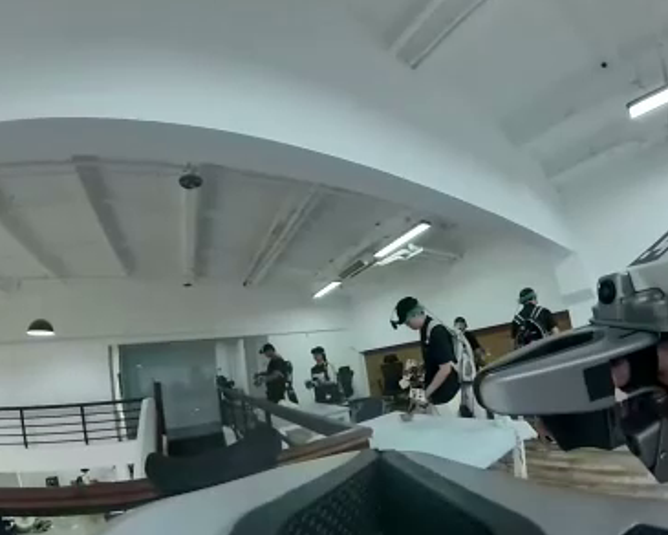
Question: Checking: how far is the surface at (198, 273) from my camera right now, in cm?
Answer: 608.6 centimetres

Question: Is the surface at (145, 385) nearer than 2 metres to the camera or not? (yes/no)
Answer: no

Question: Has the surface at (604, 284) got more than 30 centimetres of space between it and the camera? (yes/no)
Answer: no

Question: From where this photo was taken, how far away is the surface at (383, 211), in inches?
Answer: 176.7 inches

